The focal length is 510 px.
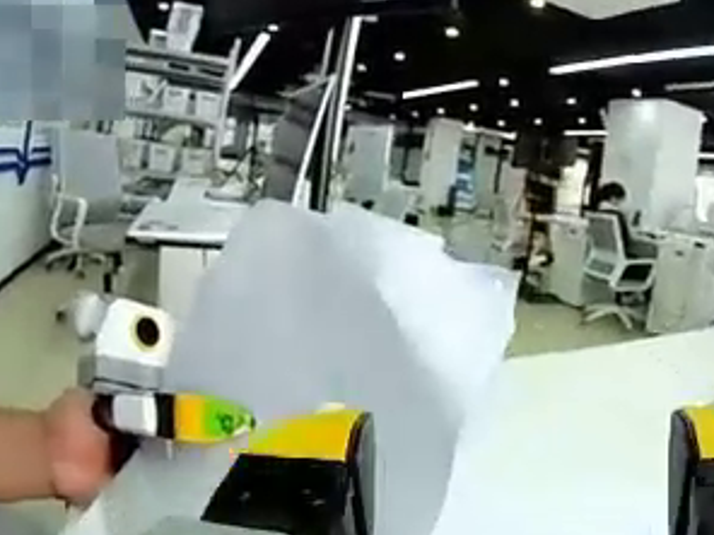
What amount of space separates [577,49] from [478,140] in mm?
1394

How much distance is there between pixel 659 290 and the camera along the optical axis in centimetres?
312.0

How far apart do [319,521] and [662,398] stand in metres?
0.65

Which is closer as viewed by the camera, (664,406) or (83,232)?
(664,406)

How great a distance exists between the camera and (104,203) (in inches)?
102.02

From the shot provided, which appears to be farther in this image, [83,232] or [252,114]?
[252,114]

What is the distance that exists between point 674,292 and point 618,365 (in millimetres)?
2867

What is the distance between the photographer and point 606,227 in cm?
336.6

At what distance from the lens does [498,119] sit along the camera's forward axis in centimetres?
479.5

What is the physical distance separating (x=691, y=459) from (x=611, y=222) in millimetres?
3688

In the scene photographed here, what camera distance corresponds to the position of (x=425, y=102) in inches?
192.19

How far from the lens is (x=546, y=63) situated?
4636 mm

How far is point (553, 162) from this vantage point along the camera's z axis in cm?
470.4

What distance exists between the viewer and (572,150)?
4.71 meters

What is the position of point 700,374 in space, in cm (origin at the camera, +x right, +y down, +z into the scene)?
(51.5, 19.1, 65.1)

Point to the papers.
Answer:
(326, 336)

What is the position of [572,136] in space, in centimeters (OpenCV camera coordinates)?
(217.7, -133.7, 471.8)

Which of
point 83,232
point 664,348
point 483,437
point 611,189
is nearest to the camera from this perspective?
point 483,437
